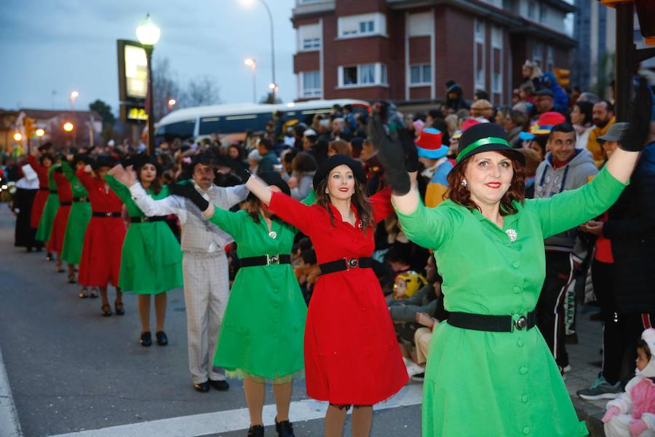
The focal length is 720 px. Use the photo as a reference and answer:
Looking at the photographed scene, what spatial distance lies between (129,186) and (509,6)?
43.7 metres

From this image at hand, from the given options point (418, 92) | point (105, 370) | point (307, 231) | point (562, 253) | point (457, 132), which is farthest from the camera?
point (418, 92)

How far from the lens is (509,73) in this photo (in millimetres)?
45625

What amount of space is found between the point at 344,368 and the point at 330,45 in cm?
3793

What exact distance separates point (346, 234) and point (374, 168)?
2939mm

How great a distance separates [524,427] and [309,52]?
1577 inches

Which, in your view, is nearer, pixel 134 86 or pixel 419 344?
pixel 419 344

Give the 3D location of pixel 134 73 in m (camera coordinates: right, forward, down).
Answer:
(-3.70, 13.75, -2.77)

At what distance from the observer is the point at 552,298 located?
19.6 feet

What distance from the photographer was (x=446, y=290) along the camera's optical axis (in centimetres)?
321

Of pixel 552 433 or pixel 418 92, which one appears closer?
pixel 552 433

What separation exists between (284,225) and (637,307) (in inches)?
108

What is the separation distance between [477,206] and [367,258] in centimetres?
165

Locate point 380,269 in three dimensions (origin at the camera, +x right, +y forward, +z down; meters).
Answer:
(0.61, 8.27, 0.58)

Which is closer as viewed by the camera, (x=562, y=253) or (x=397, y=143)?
(x=397, y=143)

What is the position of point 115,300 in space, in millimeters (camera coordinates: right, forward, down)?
(-3108, 10508, 1199)

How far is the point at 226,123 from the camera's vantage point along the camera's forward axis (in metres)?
33.1

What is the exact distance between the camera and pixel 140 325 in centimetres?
926

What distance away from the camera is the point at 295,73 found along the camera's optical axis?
139 ft

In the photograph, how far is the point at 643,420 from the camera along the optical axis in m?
4.40

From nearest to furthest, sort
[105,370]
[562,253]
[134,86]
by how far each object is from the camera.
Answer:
1. [562,253]
2. [105,370]
3. [134,86]

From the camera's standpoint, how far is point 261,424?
5270 mm

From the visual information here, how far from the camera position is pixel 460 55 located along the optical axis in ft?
130
